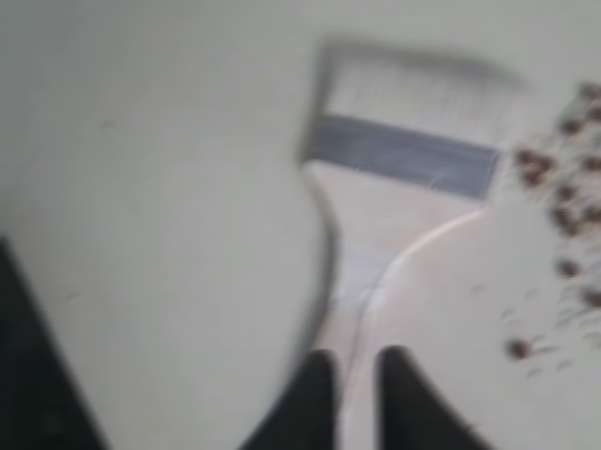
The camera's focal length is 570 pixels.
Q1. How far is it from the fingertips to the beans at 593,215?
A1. Approximately 18.6 centimeters

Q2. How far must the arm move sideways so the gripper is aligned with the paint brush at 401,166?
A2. Right: 2.8 centimeters

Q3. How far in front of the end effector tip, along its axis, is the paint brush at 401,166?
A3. Approximately 17.8 centimeters

